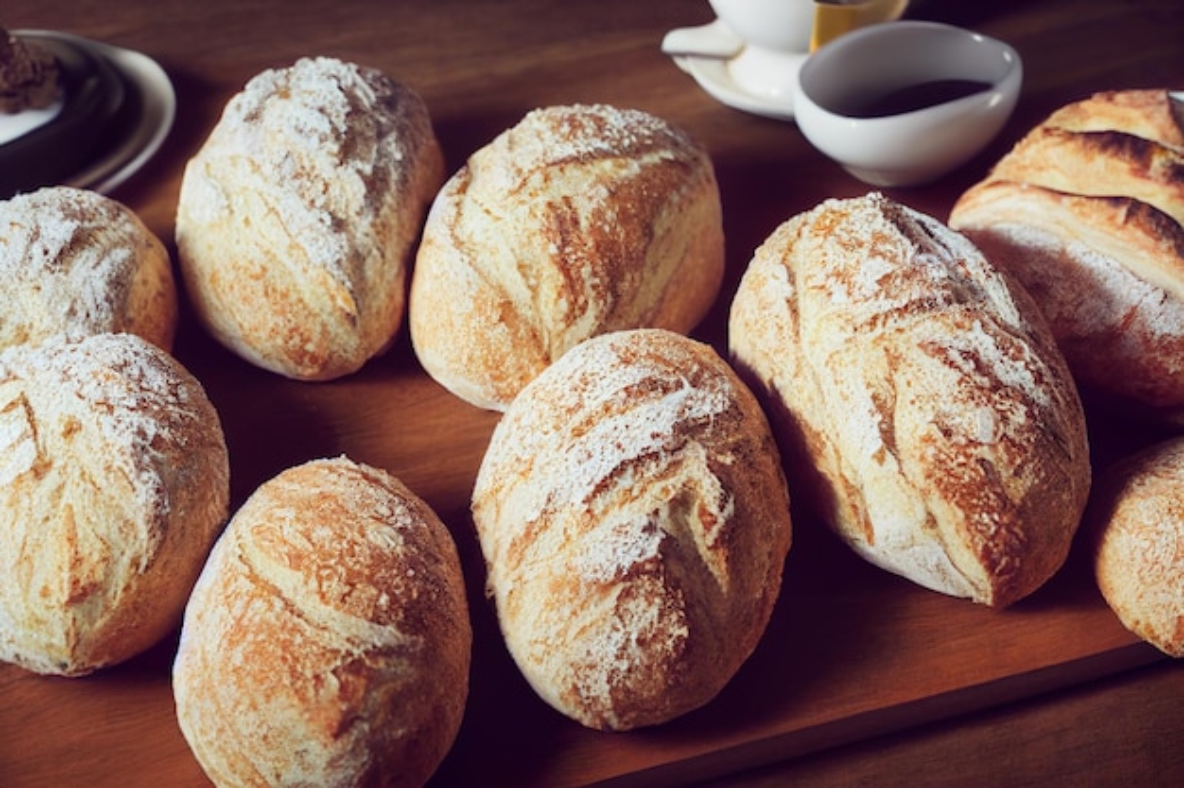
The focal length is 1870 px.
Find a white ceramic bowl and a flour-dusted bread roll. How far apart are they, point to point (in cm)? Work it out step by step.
White ceramic bowl: at (893, 74), depth: about 75.1 cm
Flour-dusted bread roll: at (914, 399), depth: about 59.0 cm
Offset across the image: about 13.2 cm
Depth offset = 75.1 - 59.0 = 16.1 cm
Distance = sqrt(offset across the image^2 + depth offset^2) = sqrt(13.2^2 + 16.1^2) = 20.8 cm
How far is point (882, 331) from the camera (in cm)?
60.2
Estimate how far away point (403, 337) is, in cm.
69.9
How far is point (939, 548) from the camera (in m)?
0.59
